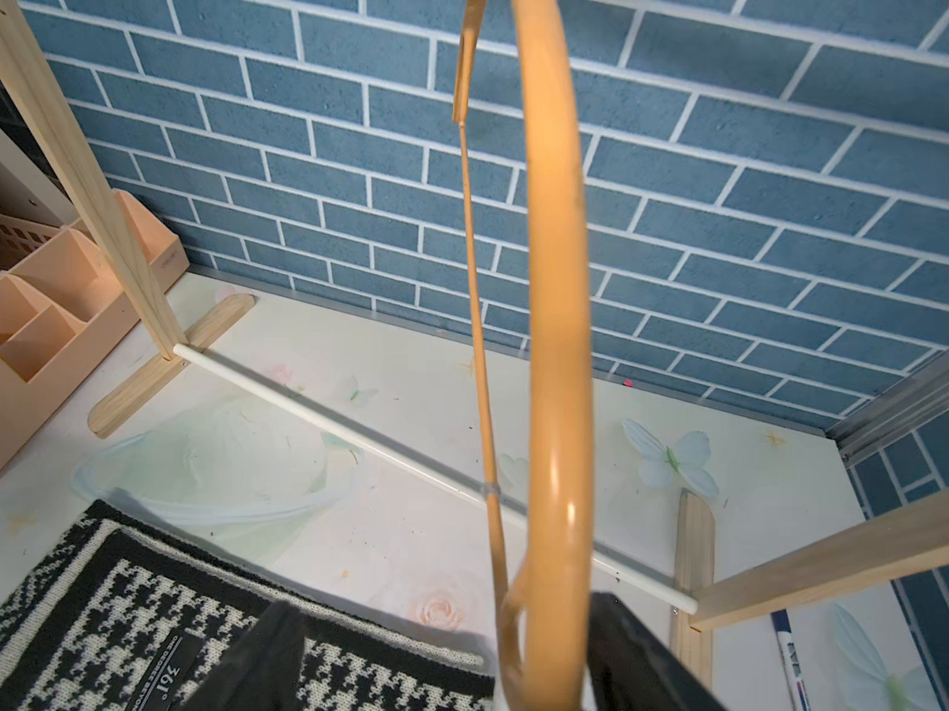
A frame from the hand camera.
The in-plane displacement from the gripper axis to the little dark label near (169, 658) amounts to 198 mm to the left and 221 mm down.
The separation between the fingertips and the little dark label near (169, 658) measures 321 mm.
